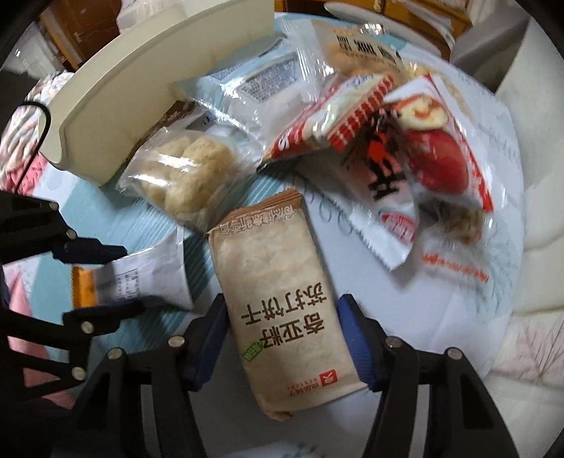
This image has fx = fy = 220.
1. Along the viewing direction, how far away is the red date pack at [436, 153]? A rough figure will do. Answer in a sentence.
The distance from the camera to the red date pack at [436, 153] is 8 cm.
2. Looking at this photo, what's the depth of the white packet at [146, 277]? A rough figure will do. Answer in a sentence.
The estimated depth of the white packet at [146, 277] from the camera is 12 cm.
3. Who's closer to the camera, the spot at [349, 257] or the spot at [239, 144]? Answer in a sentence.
Of the spot at [349, 257] and the spot at [239, 144], the one in front from the camera's view is the spot at [349, 257].
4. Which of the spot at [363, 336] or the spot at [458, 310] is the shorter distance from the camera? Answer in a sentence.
In this photo, of the spot at [363, 336] and the spot at [458, 310], the one closer to the camera is the spot at [363, 336].
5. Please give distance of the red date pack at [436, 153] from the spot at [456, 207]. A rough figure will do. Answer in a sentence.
The red date pack at [436, 153] and the spot at [456, 207] sit about 5 cm from each other.
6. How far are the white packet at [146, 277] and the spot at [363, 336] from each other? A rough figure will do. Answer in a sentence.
Measured in 3D, the distance from the white packet at [146, 277] to the spot at [363, 336] is 12 cm.
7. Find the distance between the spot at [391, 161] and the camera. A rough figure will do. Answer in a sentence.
The estimated depth of the spot at [391, 161] from the camera is 9 cm.
